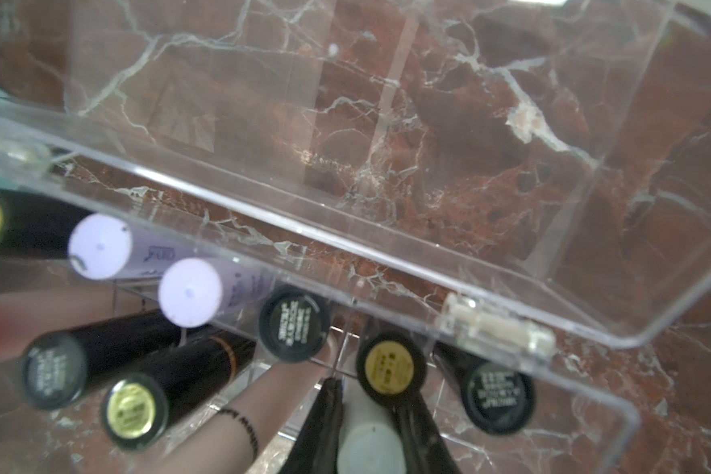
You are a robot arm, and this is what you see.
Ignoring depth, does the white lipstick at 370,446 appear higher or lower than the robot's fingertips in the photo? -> lower
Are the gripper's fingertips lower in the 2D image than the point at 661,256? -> yes
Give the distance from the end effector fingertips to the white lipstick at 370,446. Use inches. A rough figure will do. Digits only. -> 1
